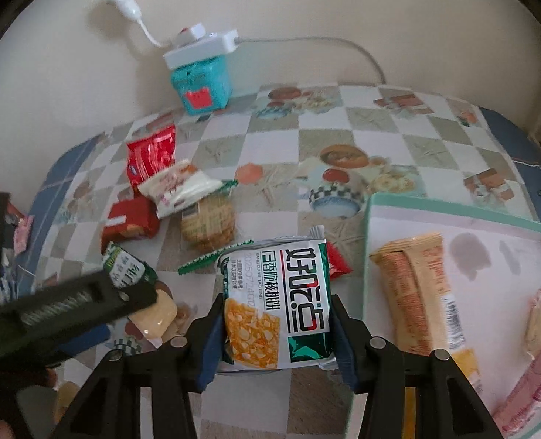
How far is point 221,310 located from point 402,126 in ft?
1.00

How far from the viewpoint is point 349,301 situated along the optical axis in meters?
0.15

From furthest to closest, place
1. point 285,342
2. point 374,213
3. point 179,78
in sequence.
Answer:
point 179,78
point 374,213
point 285,342

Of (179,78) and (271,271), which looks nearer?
(271,271)

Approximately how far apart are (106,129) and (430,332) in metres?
0.66

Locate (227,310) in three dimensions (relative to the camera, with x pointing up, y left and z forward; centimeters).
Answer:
(-3.9, 1.9, 9.1)

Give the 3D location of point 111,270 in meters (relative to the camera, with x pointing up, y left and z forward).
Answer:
(-0.044, 0.151, 0.173)

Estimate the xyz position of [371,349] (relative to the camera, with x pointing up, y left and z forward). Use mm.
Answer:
(-46, -36, 65)

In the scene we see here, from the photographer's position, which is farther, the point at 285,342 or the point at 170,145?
the point at 170,145

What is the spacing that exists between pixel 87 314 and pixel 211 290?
11.0 cm

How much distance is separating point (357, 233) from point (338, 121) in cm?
16.6

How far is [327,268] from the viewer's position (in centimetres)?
9.9

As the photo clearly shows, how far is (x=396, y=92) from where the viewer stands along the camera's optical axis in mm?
293

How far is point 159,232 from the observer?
0.22m

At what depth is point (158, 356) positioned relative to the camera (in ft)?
0.20

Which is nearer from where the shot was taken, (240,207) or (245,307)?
(245,307)

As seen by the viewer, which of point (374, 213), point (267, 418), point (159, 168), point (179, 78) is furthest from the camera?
point (179, 78)

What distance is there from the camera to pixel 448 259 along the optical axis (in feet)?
0.49

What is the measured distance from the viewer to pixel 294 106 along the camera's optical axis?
1.000 ft

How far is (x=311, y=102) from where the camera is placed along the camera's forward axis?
0.31 m

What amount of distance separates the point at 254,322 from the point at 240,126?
10.69 inches

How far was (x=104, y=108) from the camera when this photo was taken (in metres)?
0.38

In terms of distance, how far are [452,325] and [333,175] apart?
172 mm
